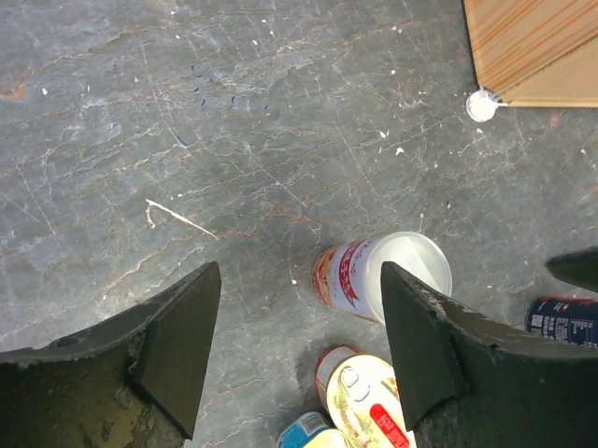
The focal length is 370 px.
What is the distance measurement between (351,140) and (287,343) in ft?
0.686

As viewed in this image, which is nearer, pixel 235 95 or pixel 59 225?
pixel 59 225

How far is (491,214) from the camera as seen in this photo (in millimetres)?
412

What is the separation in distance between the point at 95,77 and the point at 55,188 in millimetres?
103

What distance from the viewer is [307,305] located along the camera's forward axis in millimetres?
341

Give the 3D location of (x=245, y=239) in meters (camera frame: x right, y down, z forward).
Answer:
(-0.054, 0.015, 0.332)

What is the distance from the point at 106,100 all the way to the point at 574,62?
42.2 cm

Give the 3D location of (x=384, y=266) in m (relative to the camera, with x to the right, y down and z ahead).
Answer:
(0.031, 0.017, 0.142)

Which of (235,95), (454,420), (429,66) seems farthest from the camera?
(429,66)

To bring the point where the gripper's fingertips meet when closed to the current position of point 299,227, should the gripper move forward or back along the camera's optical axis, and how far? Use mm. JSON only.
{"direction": "forward", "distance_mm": 199}

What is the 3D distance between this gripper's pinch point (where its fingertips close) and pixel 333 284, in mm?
141

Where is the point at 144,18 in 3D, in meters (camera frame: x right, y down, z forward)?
(-0.148, -0.190, 0.333)

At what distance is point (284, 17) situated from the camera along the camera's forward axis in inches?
14.64

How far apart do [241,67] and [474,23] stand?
28.0 centimetres

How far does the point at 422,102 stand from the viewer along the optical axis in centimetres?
40.5

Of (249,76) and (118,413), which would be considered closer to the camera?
(118,413)

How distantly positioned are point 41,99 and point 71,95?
22 millimetres

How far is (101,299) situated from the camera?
0.967 ft

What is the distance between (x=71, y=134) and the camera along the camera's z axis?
30.4 centimetres

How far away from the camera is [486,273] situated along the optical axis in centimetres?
39.9

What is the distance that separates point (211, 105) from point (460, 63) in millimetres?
295

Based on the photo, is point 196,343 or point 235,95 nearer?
point 196,343

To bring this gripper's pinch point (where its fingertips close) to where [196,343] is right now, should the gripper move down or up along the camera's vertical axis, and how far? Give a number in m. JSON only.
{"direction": "down", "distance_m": 0.019}

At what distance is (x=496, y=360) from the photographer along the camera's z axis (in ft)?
0.200

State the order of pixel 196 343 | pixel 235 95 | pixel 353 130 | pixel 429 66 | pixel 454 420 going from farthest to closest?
pixel 429 66, pixel 353 130, pixel 235 95, pixel 196 343, pixel 454 420

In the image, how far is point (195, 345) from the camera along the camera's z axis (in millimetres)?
114

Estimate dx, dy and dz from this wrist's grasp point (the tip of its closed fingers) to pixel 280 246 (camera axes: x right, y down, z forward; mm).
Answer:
(-20, 3, 191)
